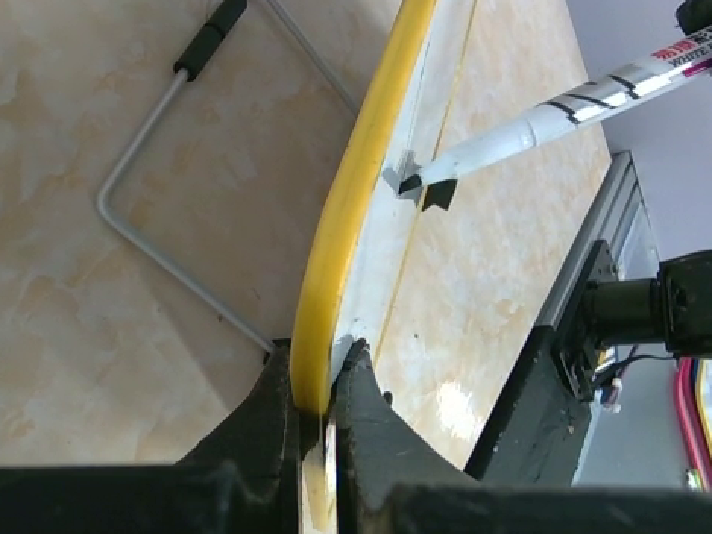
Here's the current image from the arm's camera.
Depth order question: does pixel (x=409, y=293) come after pixel (x=69, y=188) going away from the camera?
Answer: yes
Which is the closer of the two, pixel (x=463, y=425) or pixel (x=254, y=307)?
Answer: pixel (x=254, y=307)
How far into the scene is pixel (x=266, y=299), counting from the camera (cm)? A rough figure will do. Number only.
Answer: 27
i need the depth for pixel (x=144, y=339)
Report lengths in cm. A rough figure will do. Number only.
Answer: 22
How much distance separates the camera from pixel (x=129, y=404) (cm)? A rough figure will do. Number only.
Answer: 21
Kindly provide the distance between pixel (x=144, y=339) and pixel (x=266, y=299). Report lengths in cm. A rough figure will do. Number only.
Answer: 7
Pixel (x=254, y=307) is how far from pixel (x=463, y=425) (cm)? A rough figure will do. Number only.
Answer: 20
